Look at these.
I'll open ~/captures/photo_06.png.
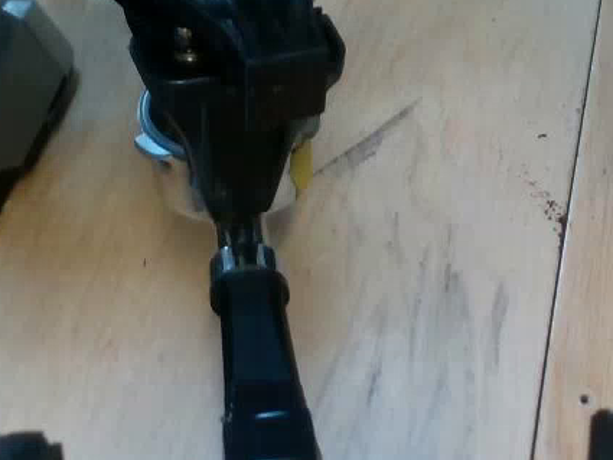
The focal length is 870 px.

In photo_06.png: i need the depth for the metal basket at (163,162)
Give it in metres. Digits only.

0.300

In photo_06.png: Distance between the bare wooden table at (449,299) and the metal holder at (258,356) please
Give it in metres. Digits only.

0.138

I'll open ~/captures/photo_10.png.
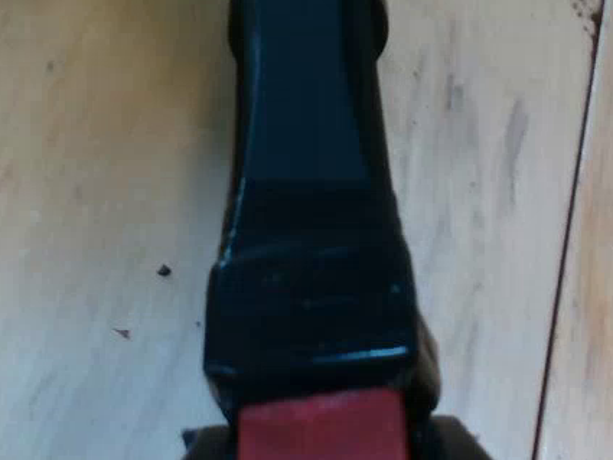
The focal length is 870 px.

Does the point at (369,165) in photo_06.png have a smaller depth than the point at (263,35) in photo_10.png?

No.

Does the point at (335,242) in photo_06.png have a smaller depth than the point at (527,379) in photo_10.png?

No.

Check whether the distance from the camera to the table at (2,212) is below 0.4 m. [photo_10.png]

Yes.

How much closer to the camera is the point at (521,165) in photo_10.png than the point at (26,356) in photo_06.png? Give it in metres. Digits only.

0.088

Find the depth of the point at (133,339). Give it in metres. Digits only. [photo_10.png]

0.262

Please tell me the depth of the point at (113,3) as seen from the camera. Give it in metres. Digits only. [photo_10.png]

0.311

